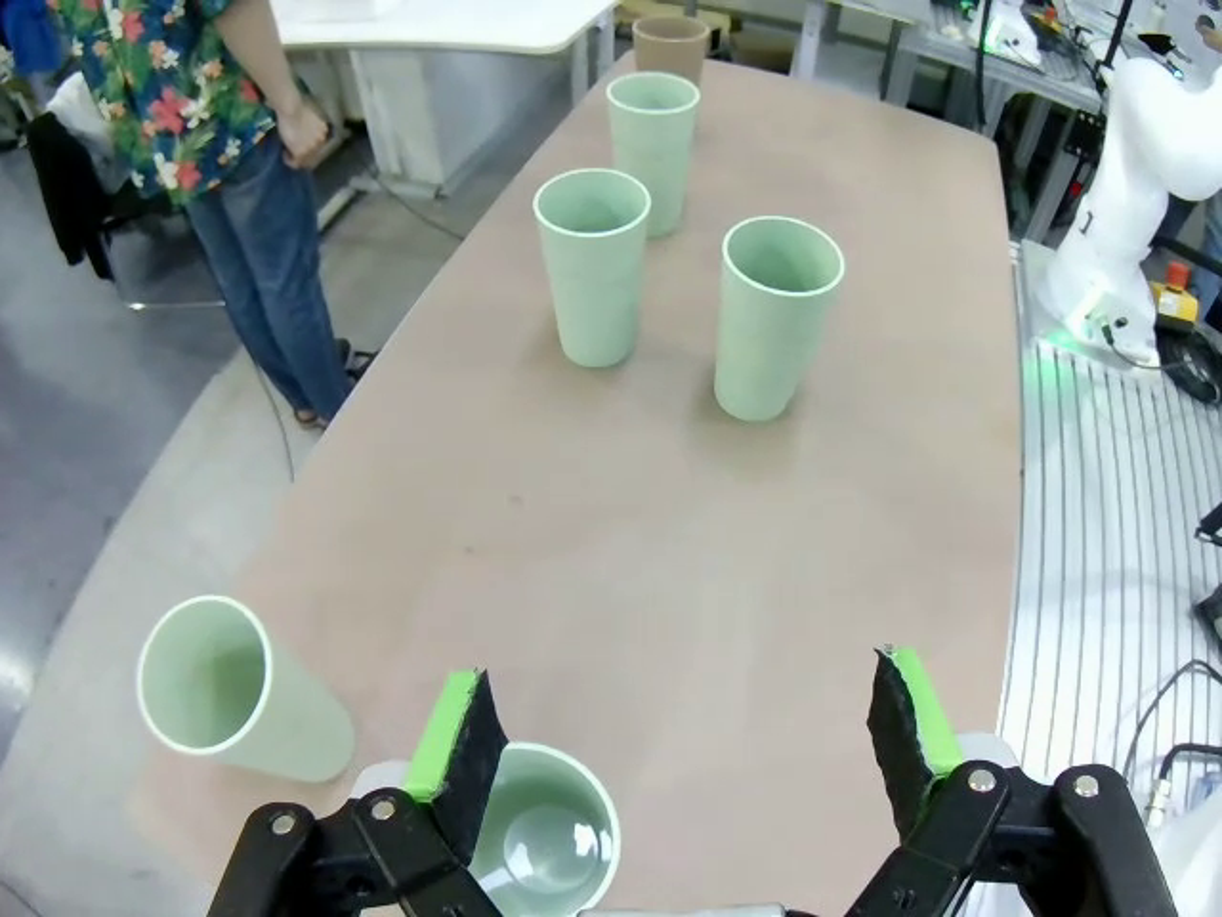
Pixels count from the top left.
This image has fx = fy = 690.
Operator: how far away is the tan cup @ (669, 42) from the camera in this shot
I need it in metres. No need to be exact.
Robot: 0.68
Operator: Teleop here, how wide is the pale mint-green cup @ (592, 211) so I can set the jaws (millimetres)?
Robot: 75
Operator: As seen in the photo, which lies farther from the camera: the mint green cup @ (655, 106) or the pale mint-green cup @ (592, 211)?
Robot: mint green cup
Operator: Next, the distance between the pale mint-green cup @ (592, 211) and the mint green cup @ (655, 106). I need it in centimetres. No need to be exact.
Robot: 19
